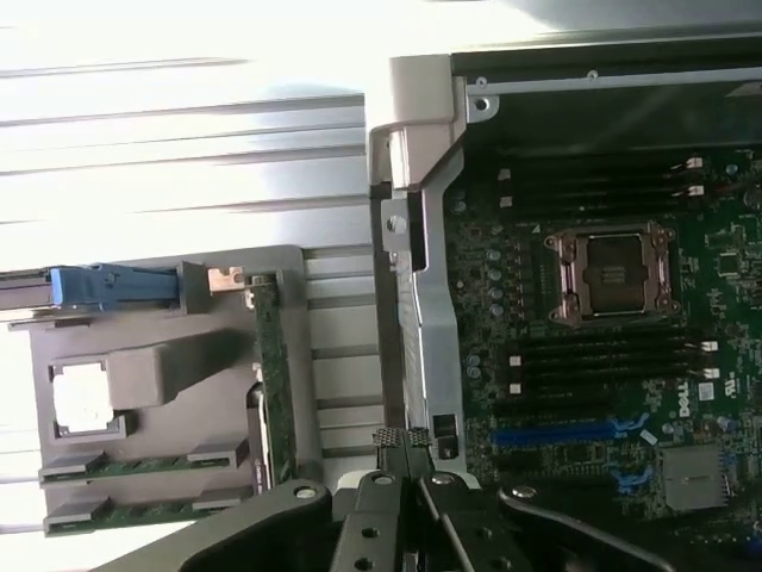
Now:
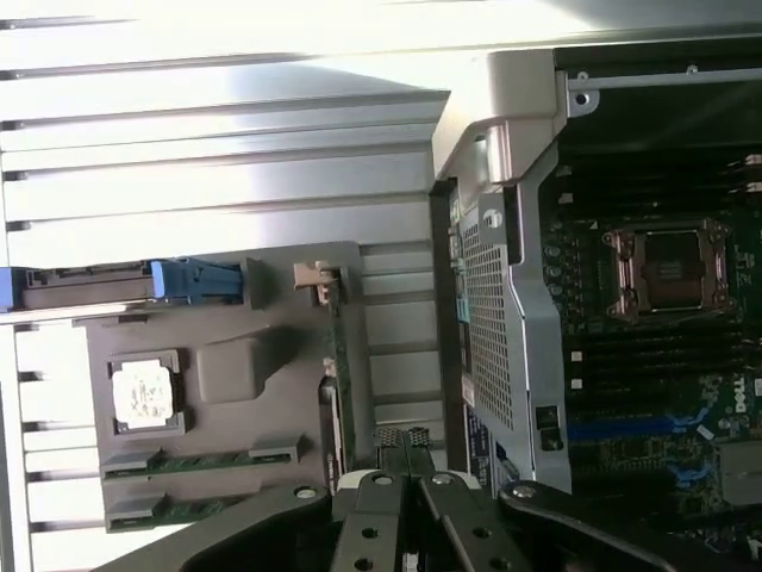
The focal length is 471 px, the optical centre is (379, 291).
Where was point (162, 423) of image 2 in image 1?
[103, 427]
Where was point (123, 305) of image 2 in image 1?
[31, 311]
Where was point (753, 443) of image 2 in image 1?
[696, 448]
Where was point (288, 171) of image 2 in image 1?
[233, 174]
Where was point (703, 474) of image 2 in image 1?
[644, 479]
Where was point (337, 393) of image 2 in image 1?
[264, 399]
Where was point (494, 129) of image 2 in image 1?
[396, 134]
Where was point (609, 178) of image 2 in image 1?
[551, 181]
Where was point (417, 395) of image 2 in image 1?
[360, 399]
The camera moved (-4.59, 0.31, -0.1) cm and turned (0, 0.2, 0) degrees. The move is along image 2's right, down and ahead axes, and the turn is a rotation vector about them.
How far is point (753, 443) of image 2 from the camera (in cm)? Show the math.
Same point in image 1: (696, 448)
Lens distortion: small
Corrected for the turn = (696, 448) rotated by (0, -0.2, 0) degrees = (694, 448)
Parallax in x = 694 - 753 = -59 px
Pixels from centre = 694 - 379 = 315 px
Depth = (focal length * move right - pixels from centre * move ahead) / parallax = (471 * (-4.59) - 315 * (-0.1)) / (-59) = (-2161.89 - (-31.5)) / (-59) = -2130.39 / (-59) = 36.1 cm
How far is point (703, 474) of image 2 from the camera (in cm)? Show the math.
Same point in image 1: (644, 479)
Lens distortion: small
Corrected for the turn = (644, 479) rotated by (0, -0.2, 0) degrees = (642, 479)
Parallax in x = 642 - 703 = -61 px
Pixels from centre = 642 - 379 = 263 px
Depth = (focal length * move right - pixels from centre * move ahead) / parallax = (471 * (-4.59) - 263 * (-0.1)) / (-61) = (-2161.89 - (-26.3)) / (-61) = -2135.59 / (-61) = 35.0 cm
